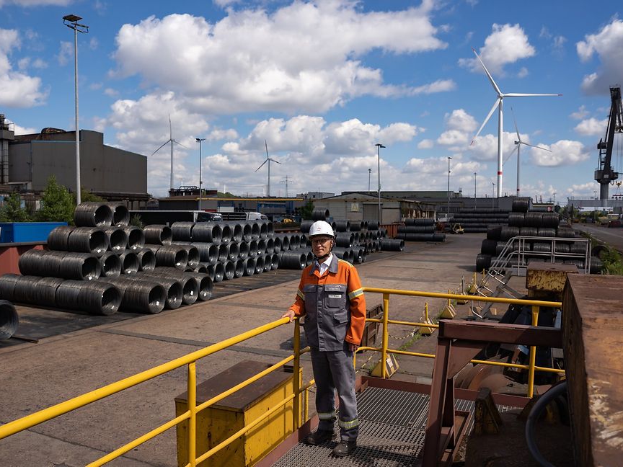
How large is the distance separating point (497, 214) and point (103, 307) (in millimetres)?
59231

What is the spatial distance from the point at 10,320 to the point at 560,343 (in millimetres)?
11368

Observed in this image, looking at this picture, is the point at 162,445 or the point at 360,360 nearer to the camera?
the point at 162,445

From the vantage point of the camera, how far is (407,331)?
40.7 feet

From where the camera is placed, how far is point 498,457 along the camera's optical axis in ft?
10.8

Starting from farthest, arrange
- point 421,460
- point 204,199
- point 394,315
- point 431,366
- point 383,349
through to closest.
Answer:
point 204,199 > point 394,315 > point 431,366 > point 383,349 > point 421,460

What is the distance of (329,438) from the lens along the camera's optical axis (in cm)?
473

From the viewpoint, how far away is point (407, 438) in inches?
193

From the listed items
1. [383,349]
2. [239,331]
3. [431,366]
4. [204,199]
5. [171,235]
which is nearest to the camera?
[383,349]

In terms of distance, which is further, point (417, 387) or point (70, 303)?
point (70, 303)

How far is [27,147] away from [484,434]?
5737cm

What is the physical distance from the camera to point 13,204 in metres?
33.7

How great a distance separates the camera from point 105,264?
15.2 meters

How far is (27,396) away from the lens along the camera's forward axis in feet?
25.1

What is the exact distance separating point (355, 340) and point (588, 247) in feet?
52.3

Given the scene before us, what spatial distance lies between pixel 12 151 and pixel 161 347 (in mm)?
51487

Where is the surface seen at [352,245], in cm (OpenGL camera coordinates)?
(230, -68, -2849)

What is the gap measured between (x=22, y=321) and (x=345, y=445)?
11229mm

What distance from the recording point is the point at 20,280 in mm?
14421

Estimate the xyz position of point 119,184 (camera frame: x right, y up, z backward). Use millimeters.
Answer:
(-22875, 5783, -59392)

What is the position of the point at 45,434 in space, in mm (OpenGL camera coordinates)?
(-3397, -2577, -6362)

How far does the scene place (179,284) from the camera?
591 inches

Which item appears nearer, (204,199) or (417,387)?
(417,387)
